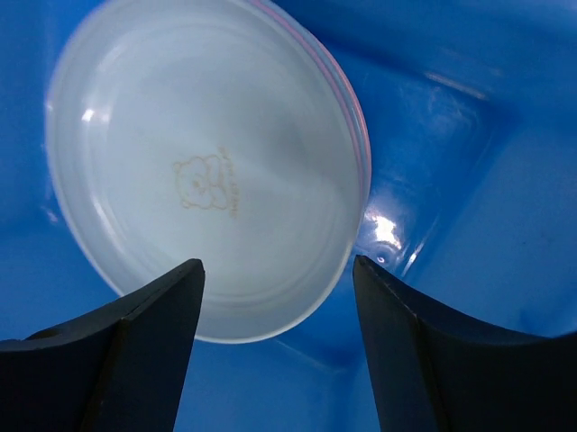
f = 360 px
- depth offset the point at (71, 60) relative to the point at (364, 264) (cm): 6.9
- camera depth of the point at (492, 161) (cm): 20.3
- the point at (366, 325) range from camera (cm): 12.7
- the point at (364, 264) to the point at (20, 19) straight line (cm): 30.3
